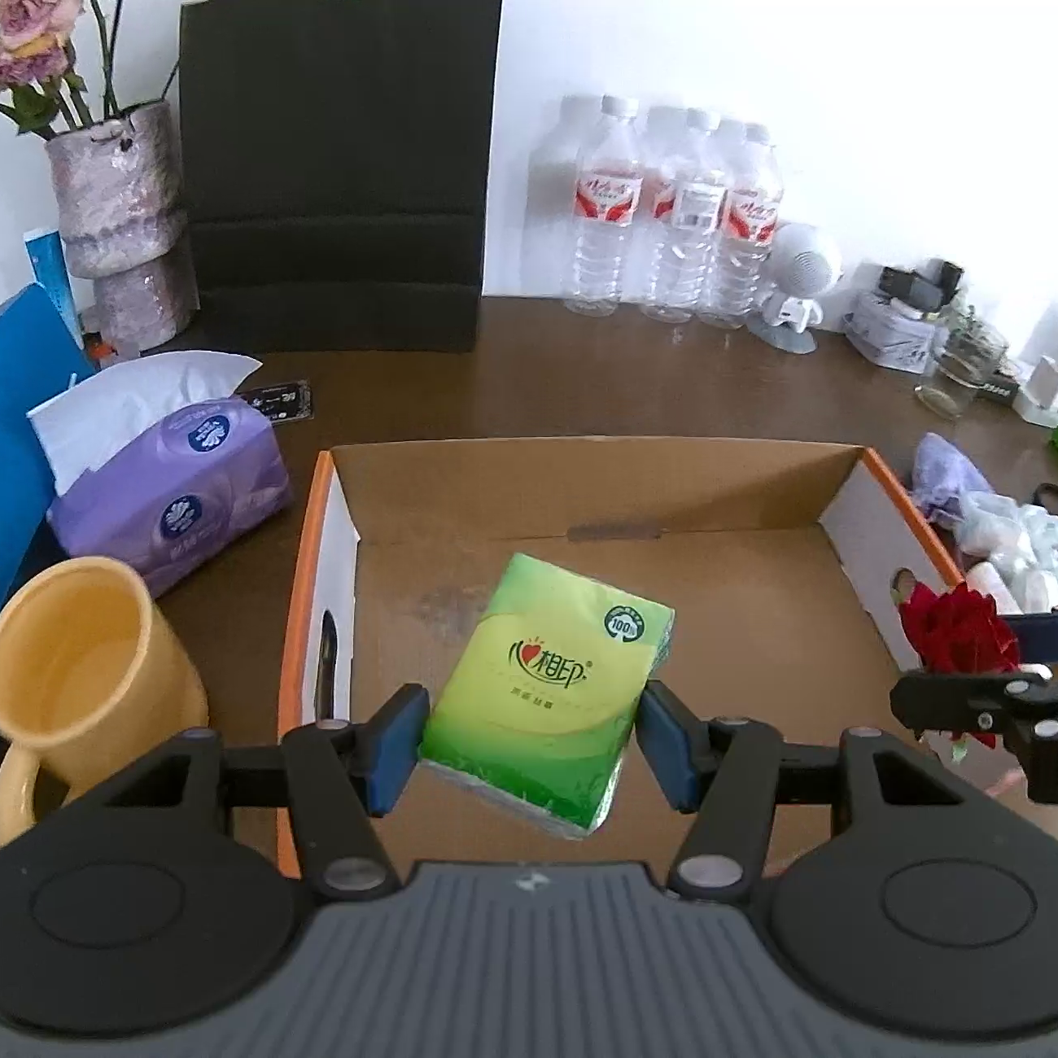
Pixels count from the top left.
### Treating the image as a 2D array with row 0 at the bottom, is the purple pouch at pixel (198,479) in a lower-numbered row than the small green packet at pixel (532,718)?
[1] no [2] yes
1

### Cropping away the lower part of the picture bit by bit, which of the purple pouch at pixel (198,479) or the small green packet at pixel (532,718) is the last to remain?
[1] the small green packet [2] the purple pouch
2

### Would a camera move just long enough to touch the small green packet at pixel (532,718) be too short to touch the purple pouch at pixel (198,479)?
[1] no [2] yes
2

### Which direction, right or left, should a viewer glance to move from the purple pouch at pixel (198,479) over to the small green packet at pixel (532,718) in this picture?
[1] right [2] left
1

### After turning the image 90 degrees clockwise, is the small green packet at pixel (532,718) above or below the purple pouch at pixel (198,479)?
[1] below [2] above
1

